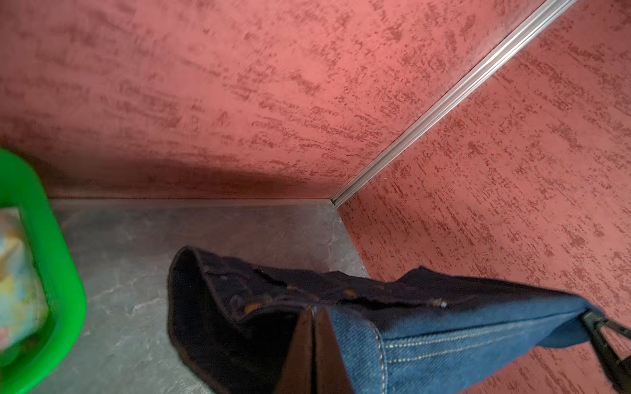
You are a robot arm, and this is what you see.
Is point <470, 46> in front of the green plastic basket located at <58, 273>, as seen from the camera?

no

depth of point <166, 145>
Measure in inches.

14.0 in

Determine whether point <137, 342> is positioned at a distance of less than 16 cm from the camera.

no

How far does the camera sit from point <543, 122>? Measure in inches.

20.4 in

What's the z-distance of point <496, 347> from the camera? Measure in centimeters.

16.2 cm

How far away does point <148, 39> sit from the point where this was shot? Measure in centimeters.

23.9 cm

